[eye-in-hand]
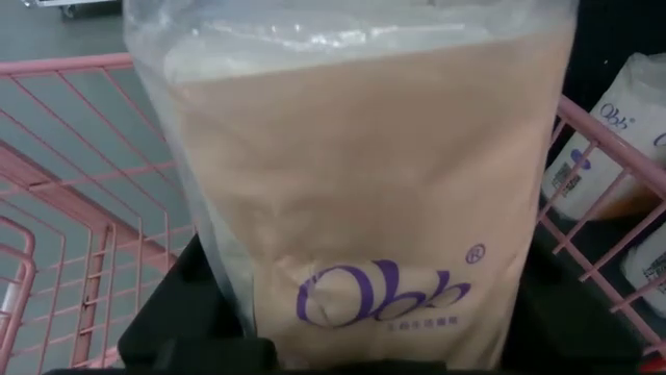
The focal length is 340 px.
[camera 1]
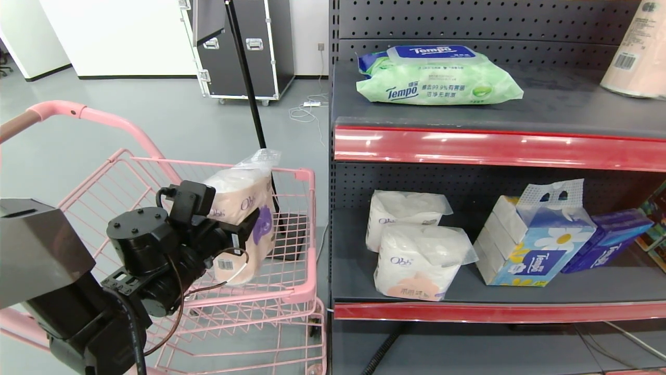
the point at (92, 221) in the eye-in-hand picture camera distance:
316 millimeters
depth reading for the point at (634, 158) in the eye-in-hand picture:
156 millimeters
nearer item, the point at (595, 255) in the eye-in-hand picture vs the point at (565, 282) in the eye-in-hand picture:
The point at (565, 282) in the eye-in-hand picture
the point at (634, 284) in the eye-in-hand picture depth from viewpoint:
313 millimeters
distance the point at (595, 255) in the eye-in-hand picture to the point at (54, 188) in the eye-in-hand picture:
508 millimeters
